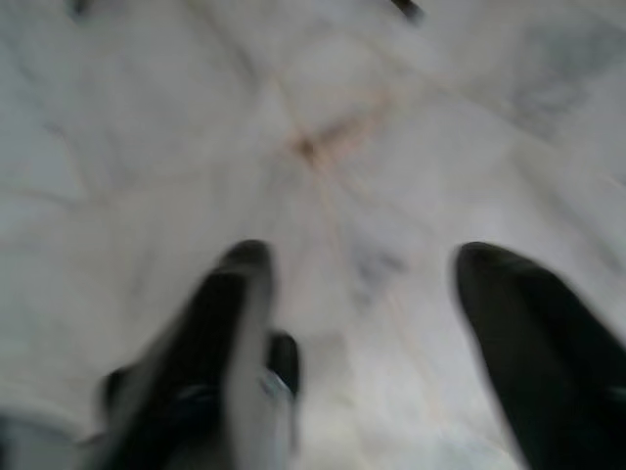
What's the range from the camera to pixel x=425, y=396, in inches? It's roughly 24 in from the lens.
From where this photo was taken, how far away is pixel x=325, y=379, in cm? It's roughly 62 cm from the lens.
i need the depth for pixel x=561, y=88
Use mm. Estimated at 787 mm.
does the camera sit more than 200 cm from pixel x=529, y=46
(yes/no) no
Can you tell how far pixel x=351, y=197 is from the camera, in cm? Maybe 66 cm.
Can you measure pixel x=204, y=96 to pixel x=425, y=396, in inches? Around 27 in.
